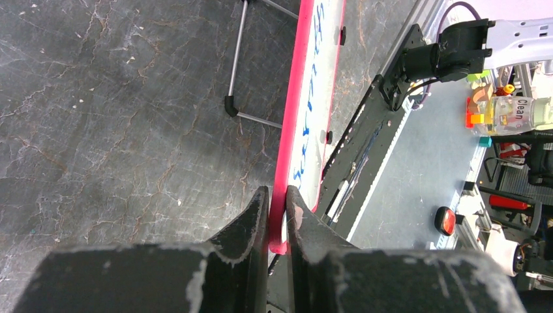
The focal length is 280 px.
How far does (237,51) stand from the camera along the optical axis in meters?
0.34

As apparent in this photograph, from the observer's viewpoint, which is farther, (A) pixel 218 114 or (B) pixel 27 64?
(A) pixel 218 114

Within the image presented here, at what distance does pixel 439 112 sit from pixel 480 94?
0.807 ft

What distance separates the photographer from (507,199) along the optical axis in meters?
4.11

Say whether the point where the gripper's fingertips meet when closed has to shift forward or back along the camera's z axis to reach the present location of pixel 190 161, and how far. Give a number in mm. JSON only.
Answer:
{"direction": "forward", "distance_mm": 160}

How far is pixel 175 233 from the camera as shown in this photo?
303 mm

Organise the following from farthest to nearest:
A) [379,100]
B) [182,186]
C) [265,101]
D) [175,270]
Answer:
[379,100] → [265,101] → [182,186] → [175,270]

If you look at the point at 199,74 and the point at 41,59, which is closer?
the point at 41,59

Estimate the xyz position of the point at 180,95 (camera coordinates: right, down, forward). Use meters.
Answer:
(-0.107, -0.066, 0.299)

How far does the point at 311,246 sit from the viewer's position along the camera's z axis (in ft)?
0.26

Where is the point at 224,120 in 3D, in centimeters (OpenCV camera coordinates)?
(-6.7, -4.4, 33.2)

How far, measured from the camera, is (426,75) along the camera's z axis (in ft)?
1.73

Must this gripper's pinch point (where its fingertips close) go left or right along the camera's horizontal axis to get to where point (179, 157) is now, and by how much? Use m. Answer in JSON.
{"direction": "left", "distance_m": 0.106}

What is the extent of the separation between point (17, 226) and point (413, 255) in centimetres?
29.8

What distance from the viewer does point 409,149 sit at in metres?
0.61

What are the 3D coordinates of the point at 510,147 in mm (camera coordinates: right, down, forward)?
(3298, -150, 4009)

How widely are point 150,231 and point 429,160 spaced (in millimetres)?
628

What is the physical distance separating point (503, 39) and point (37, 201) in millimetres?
613

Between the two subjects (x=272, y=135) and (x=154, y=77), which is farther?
(x=272, y=135)

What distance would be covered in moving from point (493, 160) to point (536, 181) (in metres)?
0.53

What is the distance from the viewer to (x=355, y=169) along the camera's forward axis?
0.49 meters

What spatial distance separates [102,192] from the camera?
25.9 cm

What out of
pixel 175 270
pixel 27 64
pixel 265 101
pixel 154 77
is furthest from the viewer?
pixel 265 101

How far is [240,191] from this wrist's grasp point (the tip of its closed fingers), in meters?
0.21

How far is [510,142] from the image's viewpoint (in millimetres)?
3924

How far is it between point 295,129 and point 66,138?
0.717 ft

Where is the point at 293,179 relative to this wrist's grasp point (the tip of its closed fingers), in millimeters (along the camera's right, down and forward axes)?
(8, -7, -5)
